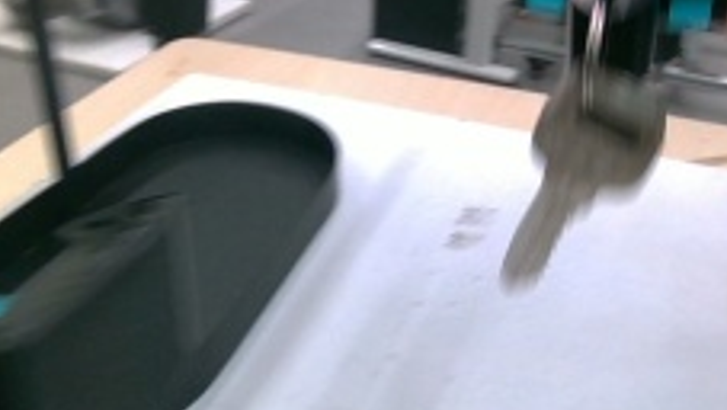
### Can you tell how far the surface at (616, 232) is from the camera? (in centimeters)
about 46.3 cm

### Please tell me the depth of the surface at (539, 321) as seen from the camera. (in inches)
about 15.4 in

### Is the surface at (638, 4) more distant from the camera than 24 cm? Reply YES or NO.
NO

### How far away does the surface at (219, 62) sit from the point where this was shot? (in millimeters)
about 697 mm

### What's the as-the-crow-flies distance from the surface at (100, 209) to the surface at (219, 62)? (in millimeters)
about 277 mm

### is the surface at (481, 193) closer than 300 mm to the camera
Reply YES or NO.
NO

